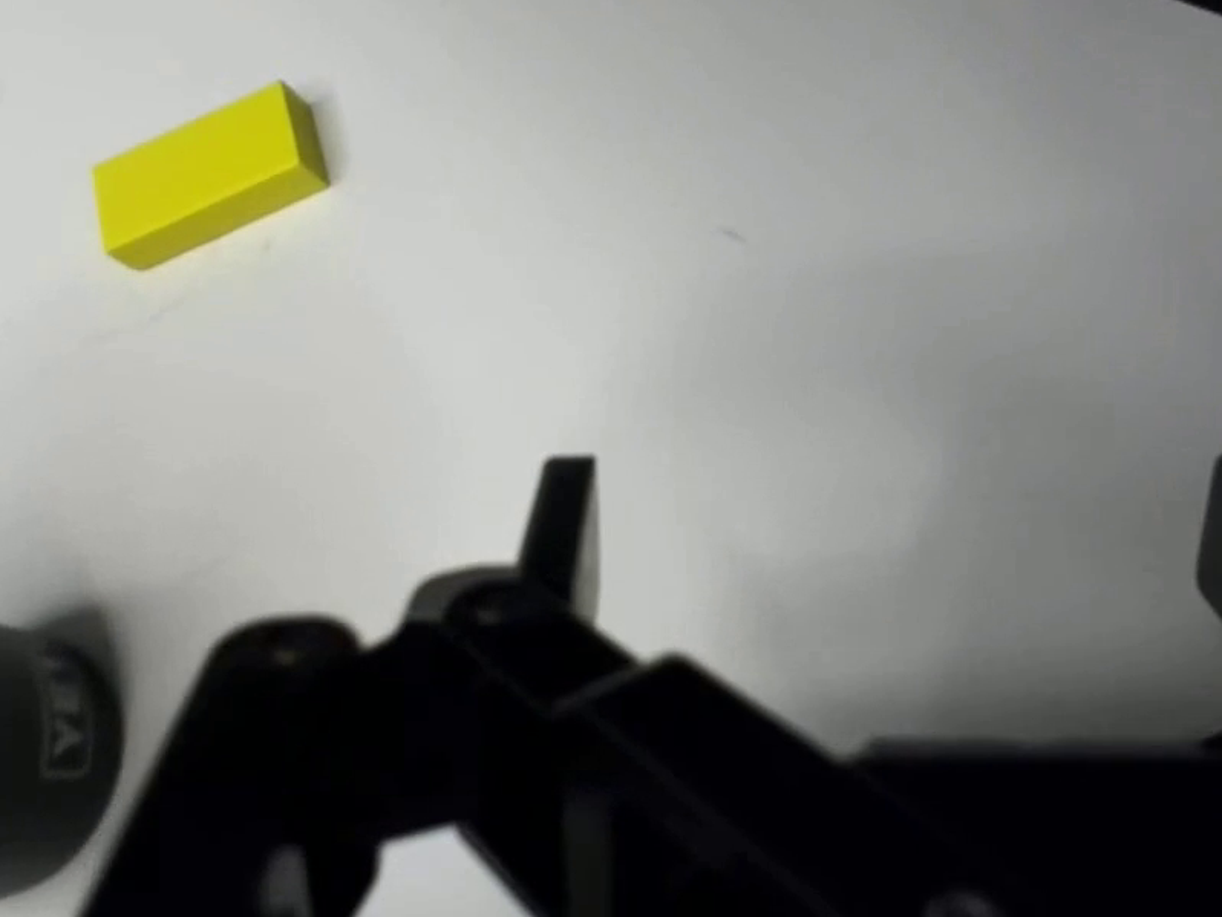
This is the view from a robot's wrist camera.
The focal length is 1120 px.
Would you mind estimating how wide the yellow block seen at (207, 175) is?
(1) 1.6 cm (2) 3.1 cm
(2)
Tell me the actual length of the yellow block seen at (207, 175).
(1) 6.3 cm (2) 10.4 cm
(1)
